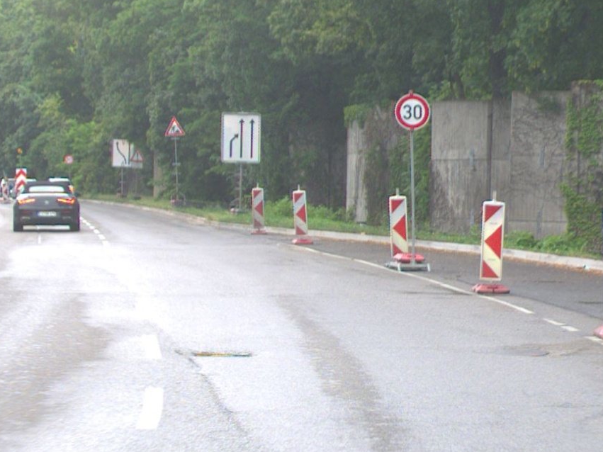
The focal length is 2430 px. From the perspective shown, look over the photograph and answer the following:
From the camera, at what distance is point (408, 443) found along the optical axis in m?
14.1

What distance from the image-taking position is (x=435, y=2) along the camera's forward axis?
6082cm

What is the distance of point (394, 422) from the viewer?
1527cm

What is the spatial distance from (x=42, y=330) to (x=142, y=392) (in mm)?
6594

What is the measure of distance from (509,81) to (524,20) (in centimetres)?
149

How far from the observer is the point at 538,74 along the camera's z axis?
200ft

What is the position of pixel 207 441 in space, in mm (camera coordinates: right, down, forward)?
(-540, 1241, 14123)

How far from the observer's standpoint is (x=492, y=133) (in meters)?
61.7

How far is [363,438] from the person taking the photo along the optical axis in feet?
46.8

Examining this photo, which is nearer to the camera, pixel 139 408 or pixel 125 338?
pixel 139 408

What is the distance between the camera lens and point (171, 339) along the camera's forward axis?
23.2 metres

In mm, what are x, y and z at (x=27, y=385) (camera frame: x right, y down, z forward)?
(-1963, 1130, 17525)

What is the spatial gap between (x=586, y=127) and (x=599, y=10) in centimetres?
413

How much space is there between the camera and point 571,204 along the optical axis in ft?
184

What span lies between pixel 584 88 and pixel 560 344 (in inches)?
1493

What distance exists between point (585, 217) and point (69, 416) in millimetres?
41181

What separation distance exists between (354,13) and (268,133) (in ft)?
52.5

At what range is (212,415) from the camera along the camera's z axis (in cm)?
1575

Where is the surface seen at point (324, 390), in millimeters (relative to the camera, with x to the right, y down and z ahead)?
(165, 1192, 17675)
